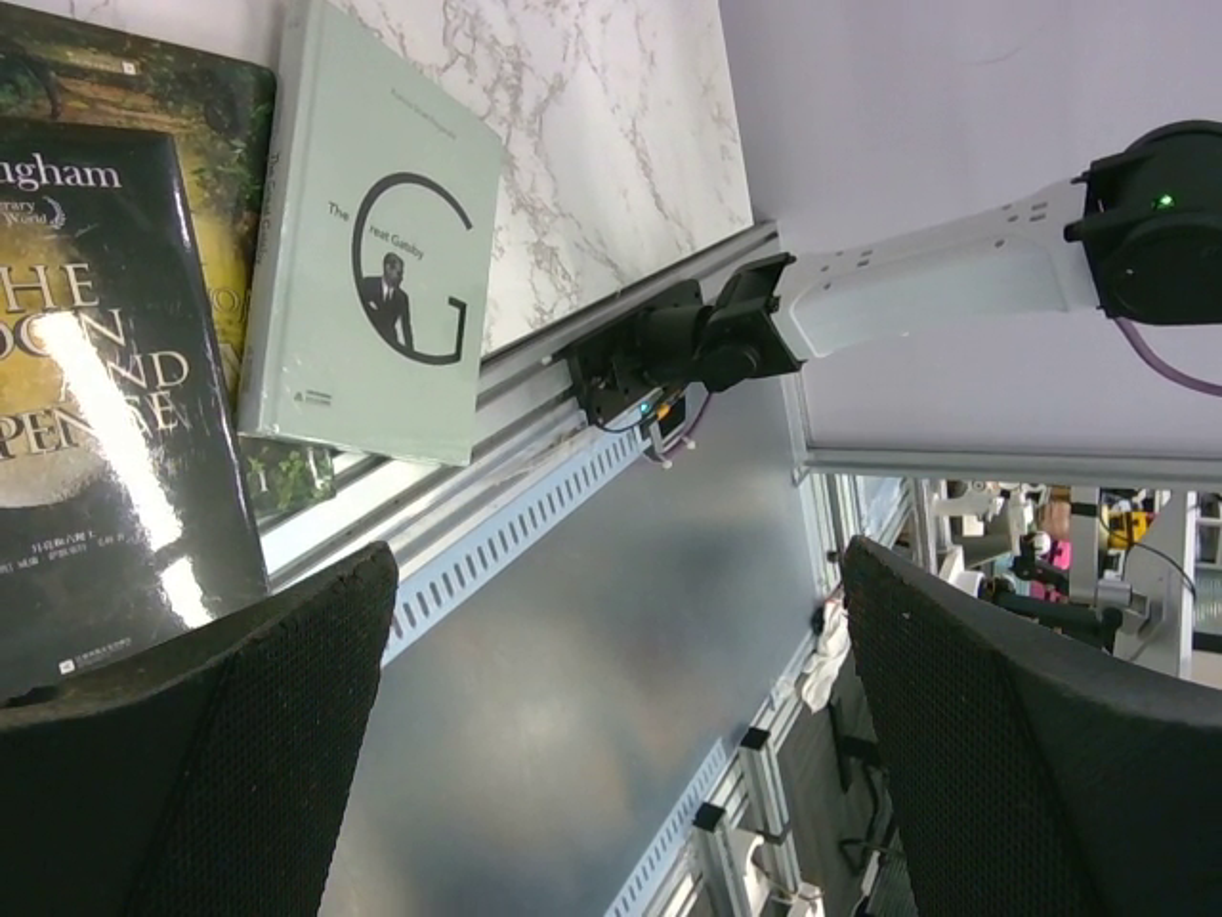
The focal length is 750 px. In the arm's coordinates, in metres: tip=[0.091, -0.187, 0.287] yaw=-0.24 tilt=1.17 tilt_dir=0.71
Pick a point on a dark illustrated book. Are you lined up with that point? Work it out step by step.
Dark illustrated book: pixel (128, 539)
Where the gripper would land if lowered vertically: (115, 500)
Gap right in the image ≈ 0.004 m
Gap up in the image ≈ -0.017 m
Image right, in the arm's axes = (cos(yaw), sin(yaw)) = (cos(-0.24), sin(-0.24)) = (0.971, -0.238)
Image up, in the arm's axes = (-sin(yaw), cos(yaw)) = (0.238, 0.971)
Move = gap right × image right + gap up × image up = 0.004 × (0.971, -0.238) + (-0.017) × (0.238, 0.971) = (0.000, -0.017) m
New position = tip + move = (0.091, -0.187) + (0.000, -0.017) = (0.091, -0.204) m
Length of the move = √(0.000² + (-0.017)²) = 0.017 m
Lined up (within 0.02 m)? 0.017 < 0.02, so yes
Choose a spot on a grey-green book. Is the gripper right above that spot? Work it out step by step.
Grey-green book: pixel (384, 170)
Where the gripper would land if lowered vertically: (115, 500)
Gap right in the image ≈ 0.130 m
Gap up in the image ≈ 0.167 m
Image right, in the arm's axes = (cos(yaw), sin(yaw)) = (cos(-0.24), sin(-0.24)) = (0.971, -0.238)
Image up, in the arm's axes = (-sin(yaw), cos(yaw)) = (0.238, 0.971)
Move = gap right × image right + gap up × image up = 0.130 × (0.971, -0.238) + 0.167 × (0.238, 0.971) = (0.166, 0.131) m
New position = tip + move = (0.091, -0.187) + (0.166, 0.131) = (0.257, -0.056) m
Length of the move = √(0.166² + 0.131²) = 0.211 m
Lined up (within 0.02 m)? 0.211 ≥ 0.02, so no
